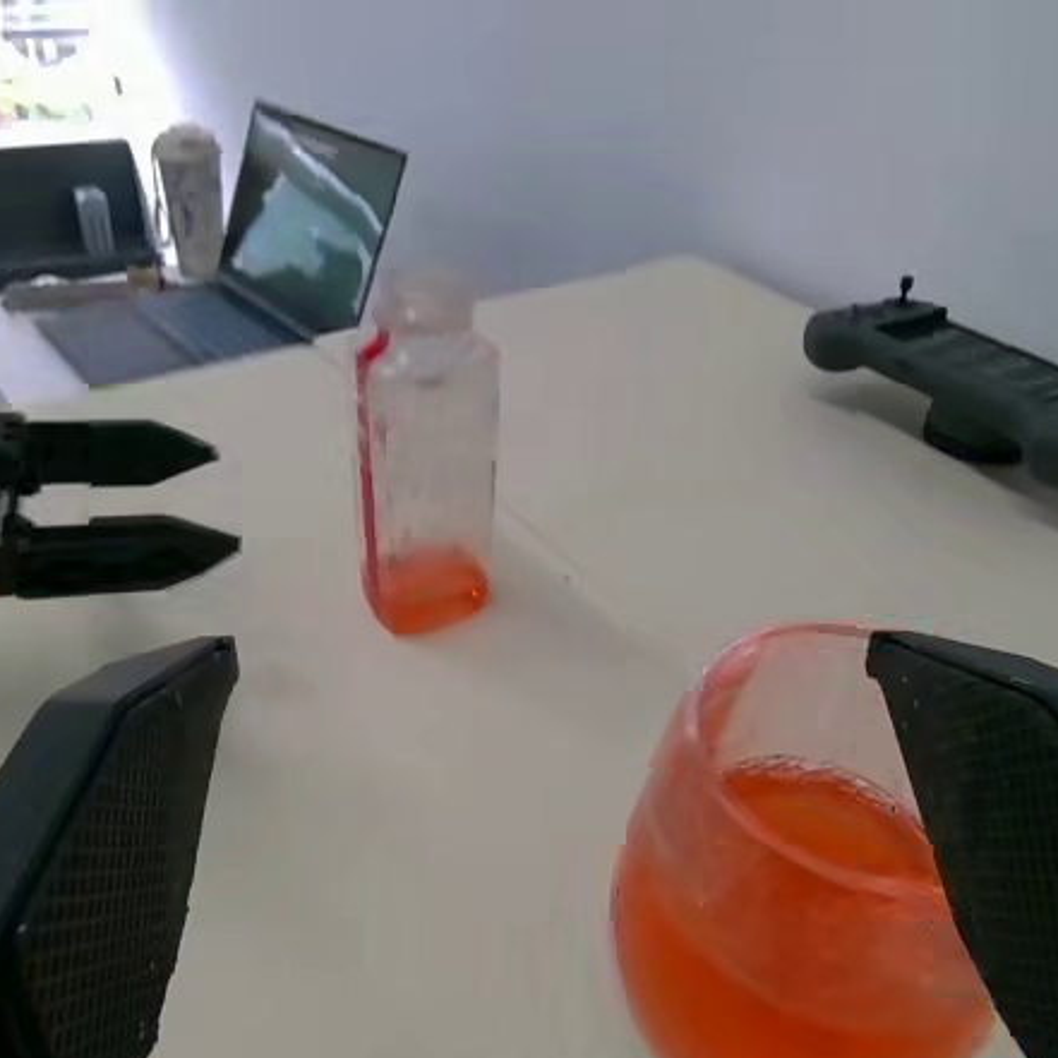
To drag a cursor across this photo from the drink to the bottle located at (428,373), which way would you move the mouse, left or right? Left.
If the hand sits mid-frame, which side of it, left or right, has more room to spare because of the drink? Left.
